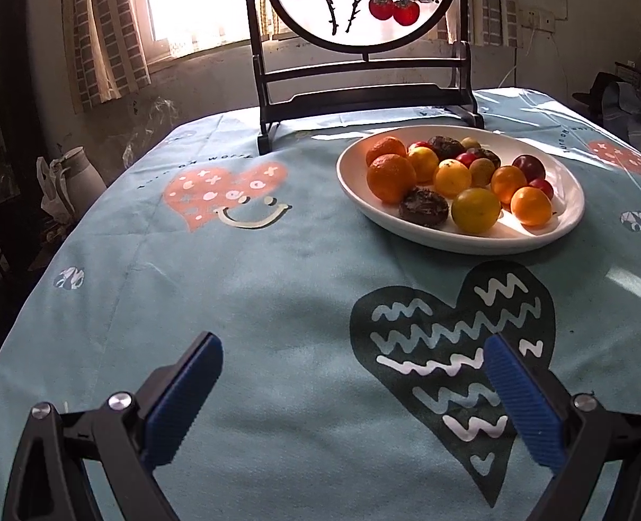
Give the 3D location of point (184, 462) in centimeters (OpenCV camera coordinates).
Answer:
(-8.0, 11.5, 14.8)

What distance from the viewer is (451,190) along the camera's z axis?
286 millimetres

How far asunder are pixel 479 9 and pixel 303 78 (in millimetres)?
637

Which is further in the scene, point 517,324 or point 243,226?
point 243,226

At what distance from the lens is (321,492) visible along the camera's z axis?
0.435 feet

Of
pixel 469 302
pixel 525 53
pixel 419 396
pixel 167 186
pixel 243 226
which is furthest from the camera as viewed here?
pixel 525 53

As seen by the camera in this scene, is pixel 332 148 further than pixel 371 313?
Yes

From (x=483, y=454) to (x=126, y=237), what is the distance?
367 mm

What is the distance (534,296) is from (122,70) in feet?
4.105

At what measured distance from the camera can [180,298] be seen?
0.798 ft

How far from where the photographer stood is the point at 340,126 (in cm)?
50.2

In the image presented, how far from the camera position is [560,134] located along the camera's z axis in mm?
387

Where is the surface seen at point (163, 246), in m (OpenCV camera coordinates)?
(-0.155, -0.012, 0.294)

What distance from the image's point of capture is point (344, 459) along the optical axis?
145 millimetres

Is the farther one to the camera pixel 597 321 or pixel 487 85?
pixel 487 85

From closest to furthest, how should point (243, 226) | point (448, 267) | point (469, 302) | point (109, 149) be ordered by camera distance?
point (469, 302), point (448, 267), point (243, 226), point (109, 149)

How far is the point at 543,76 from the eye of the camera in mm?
911

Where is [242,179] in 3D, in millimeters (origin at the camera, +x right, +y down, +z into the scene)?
(-96, -97, 384)

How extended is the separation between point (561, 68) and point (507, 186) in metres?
1.243

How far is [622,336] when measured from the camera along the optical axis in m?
0.149

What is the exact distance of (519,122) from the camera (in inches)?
17.50

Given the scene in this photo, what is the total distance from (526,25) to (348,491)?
1.421 meters

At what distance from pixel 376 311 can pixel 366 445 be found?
0.091m
